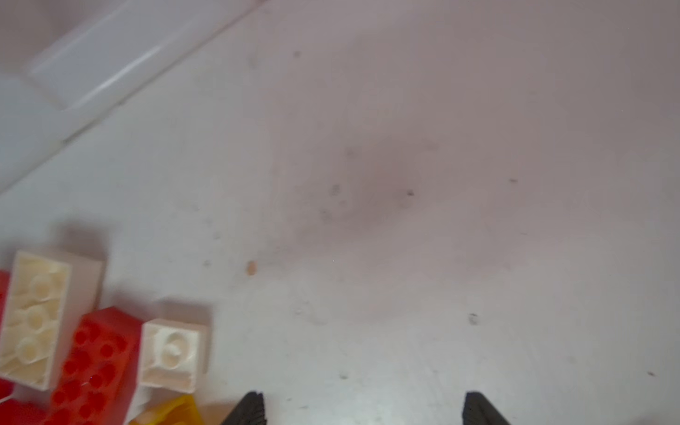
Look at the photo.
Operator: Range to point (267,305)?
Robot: Its depth is about 17.9 cm.
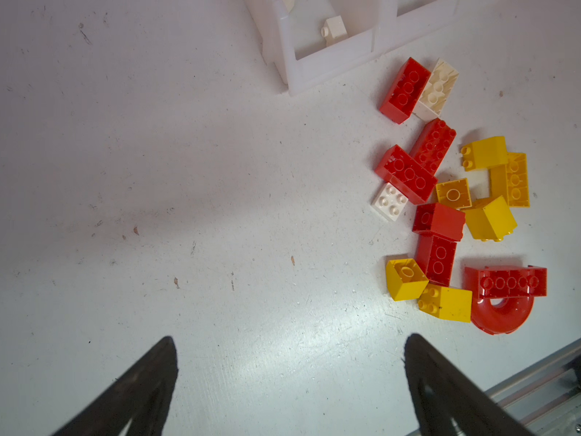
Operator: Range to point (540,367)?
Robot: Its depth is about 31.6 cm.
